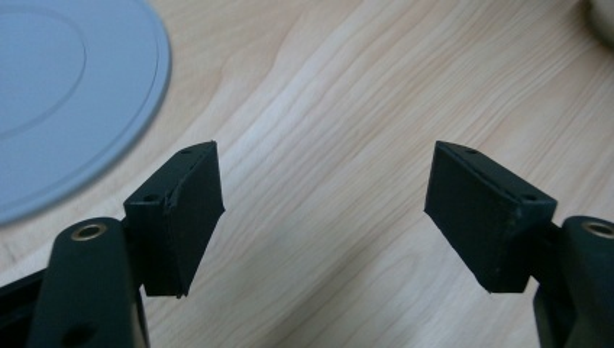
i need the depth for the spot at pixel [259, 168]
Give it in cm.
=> Around 14.0 cm
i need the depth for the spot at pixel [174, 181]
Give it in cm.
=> Around 7.7 cm
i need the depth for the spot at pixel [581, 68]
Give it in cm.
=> Around 18.1 cm
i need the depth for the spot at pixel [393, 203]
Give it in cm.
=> Around 13.8 cm
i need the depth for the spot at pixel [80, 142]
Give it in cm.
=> Around 13.5 cm
